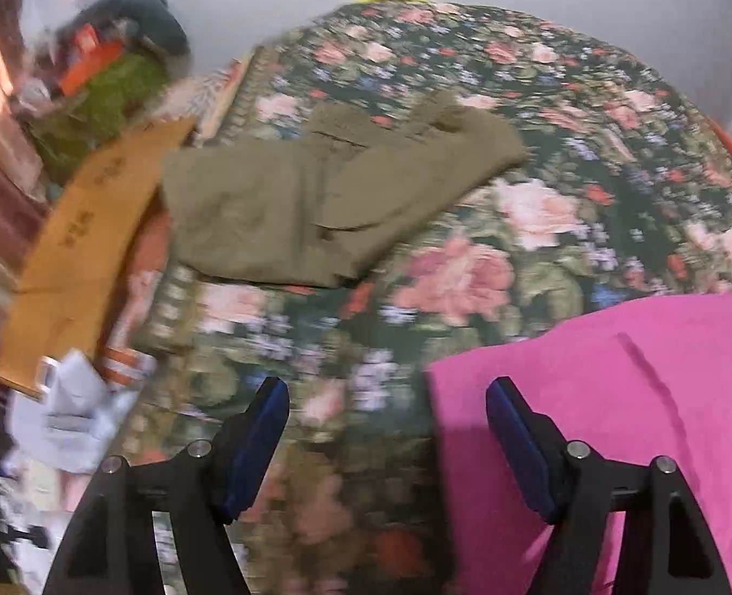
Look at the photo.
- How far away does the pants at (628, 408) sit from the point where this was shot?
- 96 millimetres
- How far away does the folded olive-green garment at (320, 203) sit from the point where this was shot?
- 294 millimetres
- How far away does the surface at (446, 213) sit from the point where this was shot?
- 200 millimetres
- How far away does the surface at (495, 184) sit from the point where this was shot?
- 196 millimetres
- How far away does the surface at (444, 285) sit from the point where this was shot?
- 165 millimetres
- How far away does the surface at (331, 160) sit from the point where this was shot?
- 311 millimetres
